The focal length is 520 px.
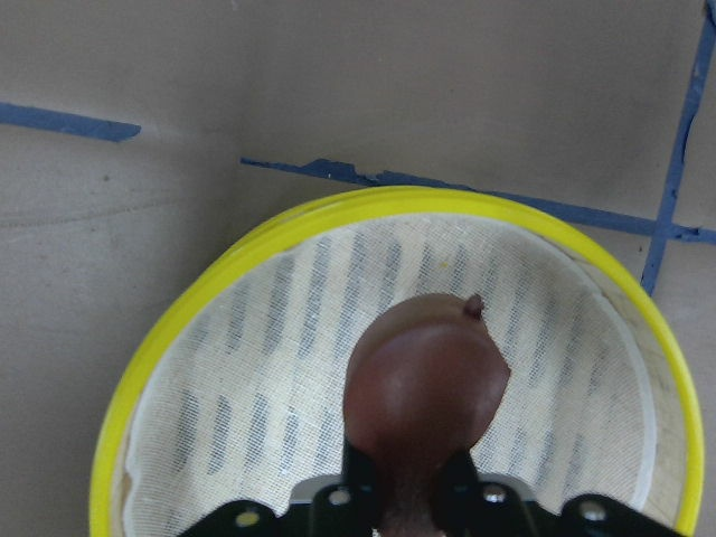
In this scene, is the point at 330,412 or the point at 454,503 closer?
the point at 454,503

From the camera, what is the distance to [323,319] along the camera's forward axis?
0.681 ft

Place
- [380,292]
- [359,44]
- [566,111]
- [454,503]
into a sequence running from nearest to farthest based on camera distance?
1. [454,503]
2. [380,292]
3. [359,44]
4. [566,111]

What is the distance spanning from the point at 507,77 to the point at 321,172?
115 millimetres

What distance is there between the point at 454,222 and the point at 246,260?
3.28 inches

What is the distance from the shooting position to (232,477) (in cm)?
20.8

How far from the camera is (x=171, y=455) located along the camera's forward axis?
199mm

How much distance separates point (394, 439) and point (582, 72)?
0.816 feet

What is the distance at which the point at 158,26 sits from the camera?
0.256 metres

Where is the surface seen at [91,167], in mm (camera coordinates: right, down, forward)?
(-137, -52, 263)

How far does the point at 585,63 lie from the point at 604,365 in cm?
17.3

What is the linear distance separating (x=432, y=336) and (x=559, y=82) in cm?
21.8

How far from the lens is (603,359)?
0.716 ft

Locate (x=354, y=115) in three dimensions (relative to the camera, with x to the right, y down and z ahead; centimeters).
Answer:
(-0.4, -8.3, 27.7)

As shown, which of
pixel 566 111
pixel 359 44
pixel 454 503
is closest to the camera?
pixel 454 503

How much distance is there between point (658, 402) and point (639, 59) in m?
0.197

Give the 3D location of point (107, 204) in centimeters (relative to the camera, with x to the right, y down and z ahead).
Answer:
(-13.0, -3.4, 26.7)

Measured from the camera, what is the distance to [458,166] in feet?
0.948

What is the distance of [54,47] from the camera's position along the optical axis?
0.252 m

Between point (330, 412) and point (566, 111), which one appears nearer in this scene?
point (330, 412)

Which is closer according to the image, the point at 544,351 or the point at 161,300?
the point at 544,351

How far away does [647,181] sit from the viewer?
1.006 ft

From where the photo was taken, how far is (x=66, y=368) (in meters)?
0.278
